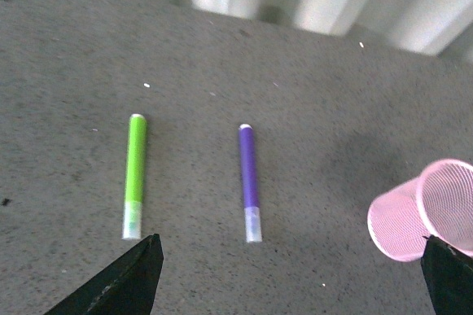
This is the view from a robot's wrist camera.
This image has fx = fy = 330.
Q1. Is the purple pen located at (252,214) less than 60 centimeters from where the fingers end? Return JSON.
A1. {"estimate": true}

